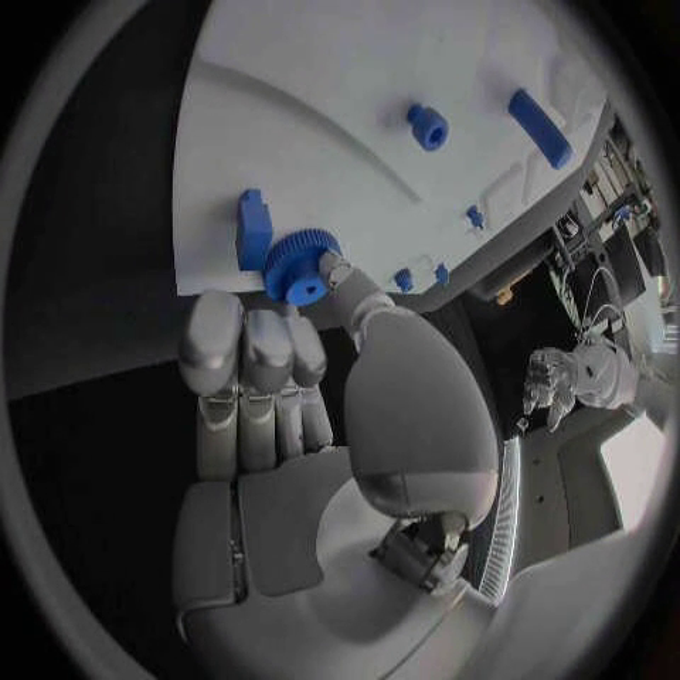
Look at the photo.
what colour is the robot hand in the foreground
The hand is grey.
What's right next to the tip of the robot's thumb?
A round toothed gear is right by the thumb tip.
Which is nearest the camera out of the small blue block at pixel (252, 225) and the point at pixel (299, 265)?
The small blue block
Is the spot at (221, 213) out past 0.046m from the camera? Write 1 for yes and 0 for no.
1
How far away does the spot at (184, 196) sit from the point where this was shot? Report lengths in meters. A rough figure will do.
Roughly 0.06m
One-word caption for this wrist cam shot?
Robotics
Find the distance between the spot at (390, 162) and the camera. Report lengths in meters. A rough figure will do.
Roughly 0.08m
